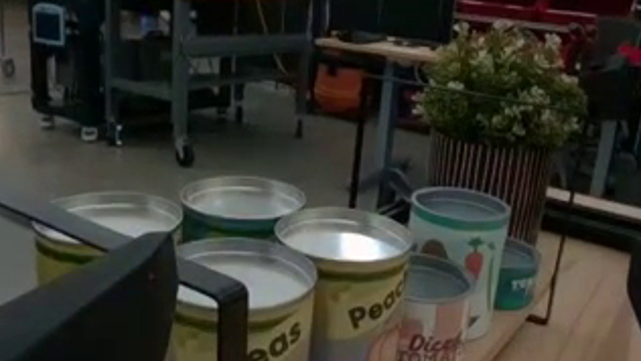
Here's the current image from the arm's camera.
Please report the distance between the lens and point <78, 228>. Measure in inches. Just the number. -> 11.6
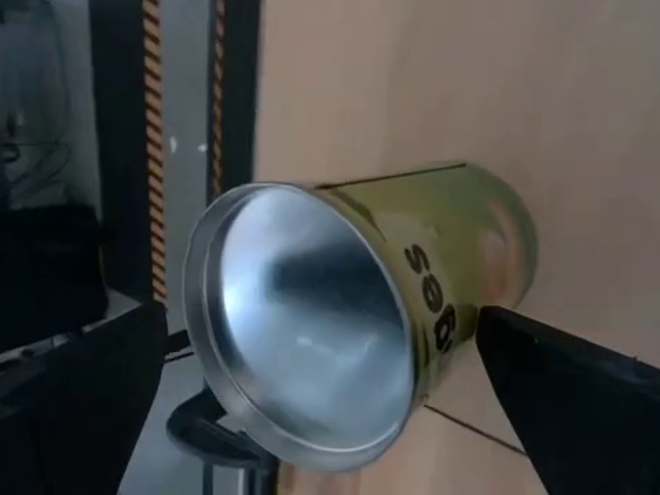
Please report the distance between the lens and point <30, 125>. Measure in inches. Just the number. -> 87.6
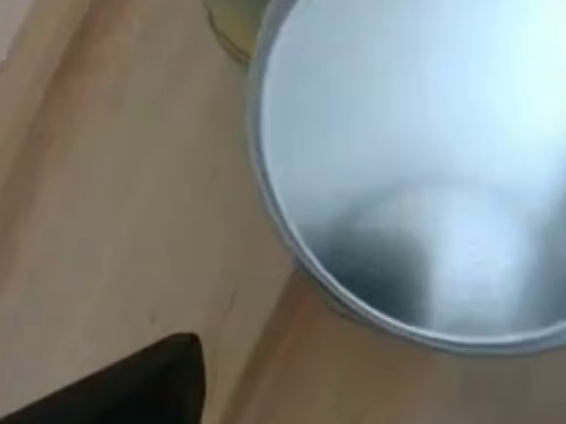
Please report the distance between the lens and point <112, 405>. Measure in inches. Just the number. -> 3.2
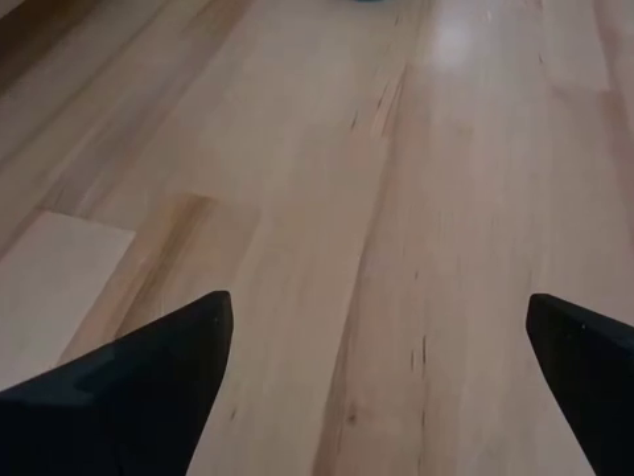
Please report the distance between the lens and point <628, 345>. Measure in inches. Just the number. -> 2.9
